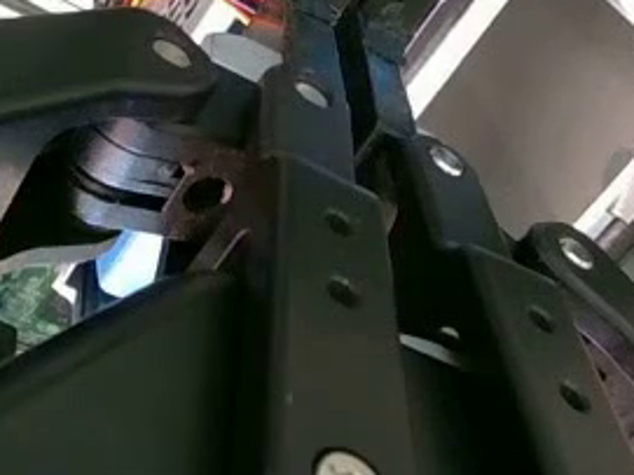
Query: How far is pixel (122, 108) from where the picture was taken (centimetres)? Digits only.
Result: 10.1
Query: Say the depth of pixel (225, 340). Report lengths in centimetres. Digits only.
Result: 8.3
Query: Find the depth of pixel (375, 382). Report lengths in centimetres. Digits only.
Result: 7.7
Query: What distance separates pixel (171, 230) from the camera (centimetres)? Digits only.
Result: 11.3
